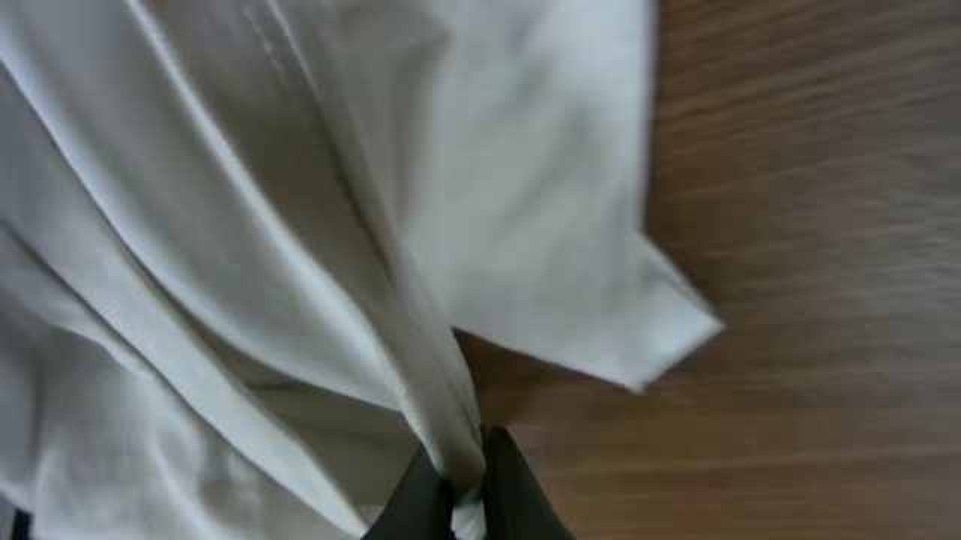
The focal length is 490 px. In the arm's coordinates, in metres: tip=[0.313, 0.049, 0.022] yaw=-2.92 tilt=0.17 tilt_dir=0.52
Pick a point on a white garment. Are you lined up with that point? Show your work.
White garment: pixel (278, 156)
Spot straight below the gripper: (497, 347)
Offset right in the image ≈ -0.050 m
Offset up in the image ≈ 0.047 m
Image right, in the arm's axes = (cos(yaw), sin(yaw)) = (cos(-2.92), sin(-2.92)) = (-0.976, -0.220)
Image up, in the arm's axes = (-sin(yaw), cos(yaw)) = (0.220, -0.976)
Move = offset right × image right + offset up × image up = -0.050 × (-0.976, -0.220) + 0.047 × (0.220, -0.976) = (0.059, -0.035) m
Target = tip + move = (0.313, 0.049) + (0.059, -0.035) = (0.372, 0.014) m
Distance to move = √(0.059² + (-0.035)²) = 0.069 m
Lined up (within 0.02 m)? 0.069 ≥ 0.02, so no
